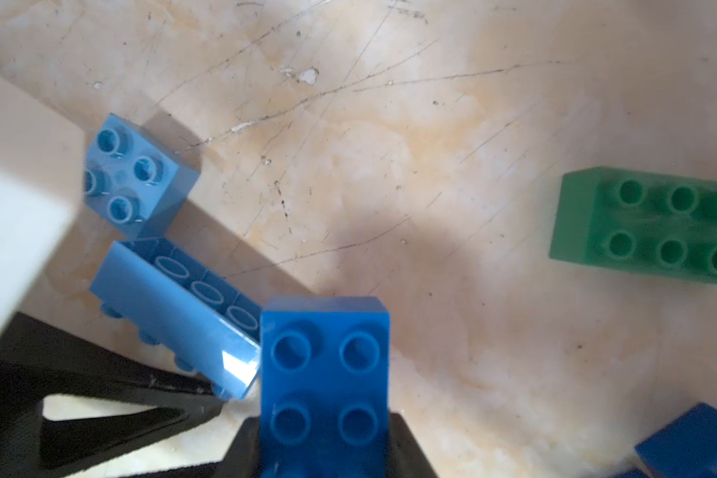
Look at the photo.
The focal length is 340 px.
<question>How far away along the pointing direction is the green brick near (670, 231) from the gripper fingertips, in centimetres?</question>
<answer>Around 4.3 centimetres forward.</answer>
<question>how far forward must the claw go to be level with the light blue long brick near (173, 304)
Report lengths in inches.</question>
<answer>Around 1.2 inches forward.</answer>
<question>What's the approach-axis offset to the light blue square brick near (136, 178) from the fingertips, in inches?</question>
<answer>Around 2.2 inches forward.</answer>
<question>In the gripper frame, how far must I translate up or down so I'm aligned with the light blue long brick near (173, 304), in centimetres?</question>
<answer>The up/down move of the end effector in its own frame that lines it up with the light blue long brick near (173, 304) is 2.3 centimetres up.</answer>
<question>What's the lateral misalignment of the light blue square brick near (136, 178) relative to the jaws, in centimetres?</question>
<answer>Estimate: 6.6 centimetres left.</answer>
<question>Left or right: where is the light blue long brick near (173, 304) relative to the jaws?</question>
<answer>For the light blue long brick near (173, 304), it's left.</answer>
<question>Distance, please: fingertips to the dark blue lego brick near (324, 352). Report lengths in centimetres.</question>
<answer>Around 3.0 centimetres to the dark blue lego brick near (324, 352).</answer>
